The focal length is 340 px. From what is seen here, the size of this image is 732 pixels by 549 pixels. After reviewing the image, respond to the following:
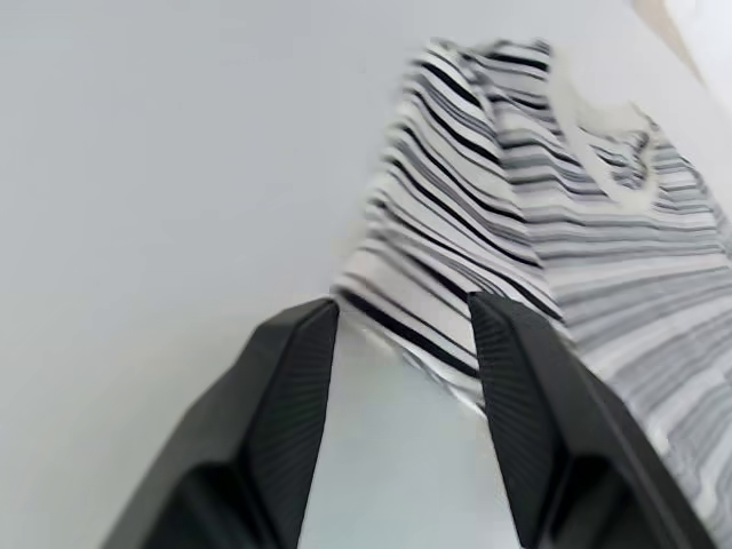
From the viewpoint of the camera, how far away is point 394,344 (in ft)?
0.358

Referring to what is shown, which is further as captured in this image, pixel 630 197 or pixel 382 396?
pixel 630 197

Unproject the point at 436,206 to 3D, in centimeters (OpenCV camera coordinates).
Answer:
(2.3, -3.4, 13.6)

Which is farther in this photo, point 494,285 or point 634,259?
point 634,259

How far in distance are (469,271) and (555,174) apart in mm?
93

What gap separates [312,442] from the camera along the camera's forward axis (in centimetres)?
7.6

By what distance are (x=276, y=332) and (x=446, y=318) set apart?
6.6 centimetres

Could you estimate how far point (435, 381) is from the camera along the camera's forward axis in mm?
114

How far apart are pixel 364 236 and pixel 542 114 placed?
0.506 ft

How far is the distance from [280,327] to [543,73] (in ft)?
0.764

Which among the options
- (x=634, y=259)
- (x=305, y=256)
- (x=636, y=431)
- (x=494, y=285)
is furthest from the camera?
(x=634, y=259)

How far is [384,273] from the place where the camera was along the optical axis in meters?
0.113

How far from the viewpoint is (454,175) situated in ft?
0.481

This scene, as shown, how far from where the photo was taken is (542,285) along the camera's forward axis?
16.1cm

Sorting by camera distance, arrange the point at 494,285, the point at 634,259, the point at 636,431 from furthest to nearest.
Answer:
the point at 634,259 > the point at 494,285 > the point at 636,431

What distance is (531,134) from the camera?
18.1cm

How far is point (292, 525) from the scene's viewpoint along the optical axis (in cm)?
6.8

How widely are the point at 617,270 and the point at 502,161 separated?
9.4 cm

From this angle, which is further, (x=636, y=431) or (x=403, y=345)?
(x=403, y=345)

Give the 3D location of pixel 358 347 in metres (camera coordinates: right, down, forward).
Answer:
(-0.006, 0.016, 0.103)

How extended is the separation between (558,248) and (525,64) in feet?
0.378

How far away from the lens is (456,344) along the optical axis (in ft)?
0.390

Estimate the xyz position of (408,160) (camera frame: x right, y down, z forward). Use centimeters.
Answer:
(1.2, -5.2, 13.6)
